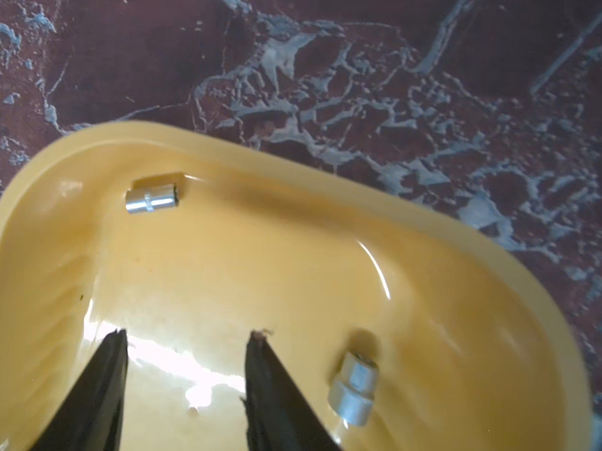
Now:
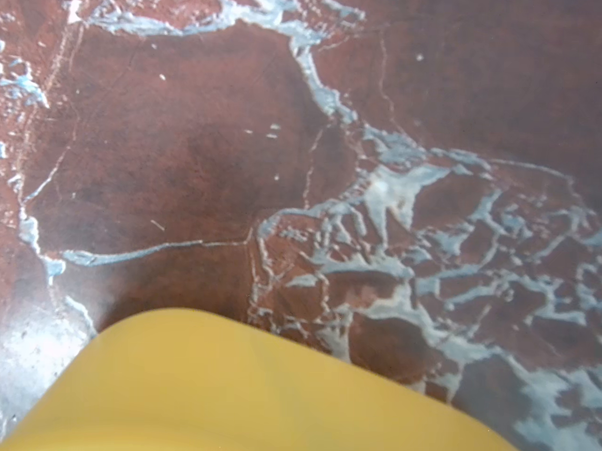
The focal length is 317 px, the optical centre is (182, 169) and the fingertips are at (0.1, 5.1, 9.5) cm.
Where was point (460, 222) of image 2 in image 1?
[326, 69]
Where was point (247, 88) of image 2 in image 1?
[179, 0]
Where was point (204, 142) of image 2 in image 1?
[155, 40]
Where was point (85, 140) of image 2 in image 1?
[80, 50]
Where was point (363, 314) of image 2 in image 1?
[267, 140]
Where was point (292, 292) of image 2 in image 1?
[219, 132]
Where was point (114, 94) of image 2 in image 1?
[96, 17]
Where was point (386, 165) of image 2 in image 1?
[274, 37]
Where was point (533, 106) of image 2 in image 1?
out of view
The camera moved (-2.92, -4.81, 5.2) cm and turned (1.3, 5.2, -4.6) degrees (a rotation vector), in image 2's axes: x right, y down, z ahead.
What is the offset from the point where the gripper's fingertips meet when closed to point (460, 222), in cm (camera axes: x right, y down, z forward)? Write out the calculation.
Same point in image 1: (326, 69)
Lens distortion: small
Without the rotation = (326, 69) rotated by (-1.3, -5.2, 4.6) degrees = (299, 91)
Shift in x = 299 - 460 = -161 px
Pixels from centre = 299 - 182 = 117 px
Depth = (focal length * move right - pixels from centre * move ahead) / shift = (317 * (-2.92) - 117 * 5.2) / (-161) = (-925.64 - 608.4) / (-161) = -1534.04 / (-161) = 9.5 cm
Right of the camera = (x - centre x) * depth / focal length = (460 - 182) * 9.5 / 317 = 8.3 cm
Down from the camera = (y - centre y) * depth / focal length = (222 - 169) * 9.5 / 317 = 1.6 cm
Offset = (right, down, depth) - fingertips = (8.3, 1.6, 9.5) - (0.1, 5.1, 9.5) = (8.2, -3.5, 0.0) cm
Would closing now pinch that exact spot? no
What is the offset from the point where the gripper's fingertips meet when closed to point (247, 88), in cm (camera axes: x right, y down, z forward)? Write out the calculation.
Same point in image 1: (179, 0)
Lens distortion: small
Without the rotation = (179, 0) rotated by (-1.3, -5.2, 4.6) degrees = (164, 8)
Shift in x = 164 - 247 = -83 px
Pixels from centre = 164 - 182 = -18 px
Depth = (focal length * move right - pixels from centre * move ahead) / shift = (317 * (-2.92) - (-18) * 5.2) / (-83) = (-925.64 - (-93.6)) / (-83) = -832.04 / (-83) = 10.0 cm
Right of the camera ~ 2.1 cm
Down from the camera ~ -2.4 cm
Offset = (right, down, depth) - fingertips = (2.1, -2.4, 10.0) - (0.1, 5.1, 9.5) = (2.0, -7.5, 0.5) cm
Would closing now pinch that exact spot? no
